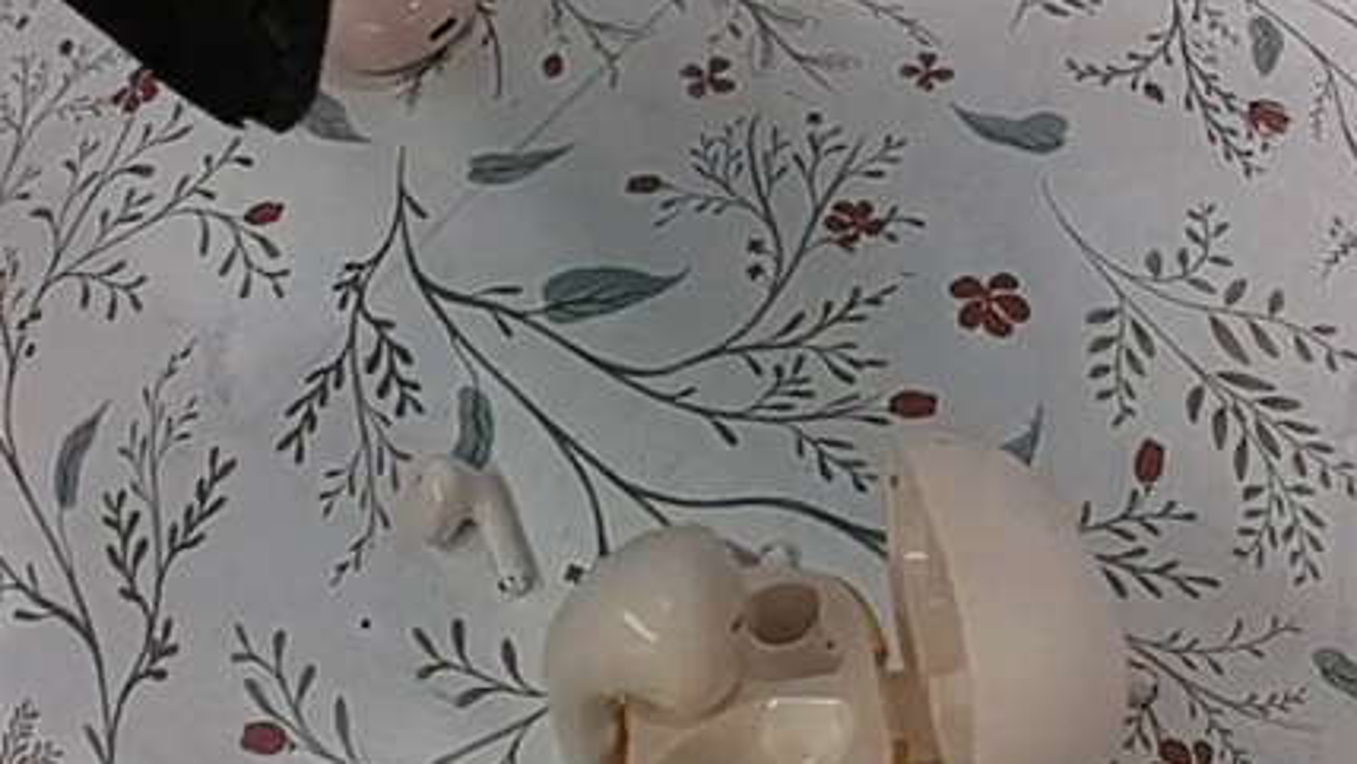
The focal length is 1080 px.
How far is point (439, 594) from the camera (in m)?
0.201
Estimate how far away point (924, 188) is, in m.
0.244
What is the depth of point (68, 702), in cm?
19.1
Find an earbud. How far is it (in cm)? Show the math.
Pixel: (451, 496)
Opposite edges: (413, 478), (528, 552)
Size in pixels = √((528 − 413)² + (552 − 478)²) = 137 px
Physical size ≈ 2.7 cm
Distance = focal length × physical size ÷ size in pixels = 1080 × 2.7 ÷ 137 = 21.3 cm
